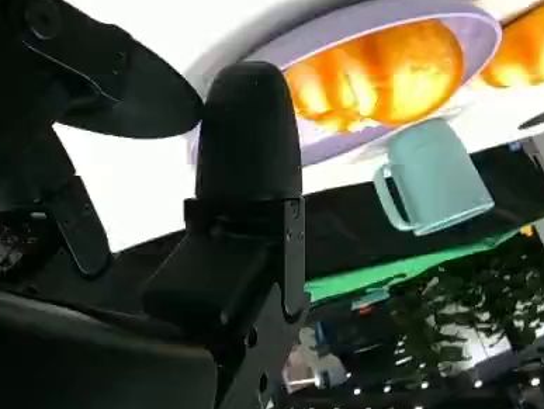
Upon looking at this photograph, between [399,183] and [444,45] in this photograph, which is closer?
[444,45]

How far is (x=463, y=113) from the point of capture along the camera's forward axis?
1.826 ft

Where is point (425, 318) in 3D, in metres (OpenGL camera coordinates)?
(1.051, -0.791, -3.888)

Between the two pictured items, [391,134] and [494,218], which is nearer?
[391,134]

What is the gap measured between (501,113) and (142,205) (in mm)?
397

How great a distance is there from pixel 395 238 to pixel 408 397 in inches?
165.88

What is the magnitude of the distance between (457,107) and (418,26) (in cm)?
26.8

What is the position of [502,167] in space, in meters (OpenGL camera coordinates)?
(0.464, 0.073, -1.156)

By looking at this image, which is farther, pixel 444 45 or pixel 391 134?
pixel 391 134

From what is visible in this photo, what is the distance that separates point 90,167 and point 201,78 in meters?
0.110

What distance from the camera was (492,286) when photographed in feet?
12.787

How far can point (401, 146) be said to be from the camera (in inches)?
21.47

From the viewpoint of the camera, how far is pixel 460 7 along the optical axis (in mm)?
282

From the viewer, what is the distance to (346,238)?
3.246 feet

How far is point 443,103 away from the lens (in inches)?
12.47

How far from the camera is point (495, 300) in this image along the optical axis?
3925mm

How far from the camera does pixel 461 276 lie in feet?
12.793
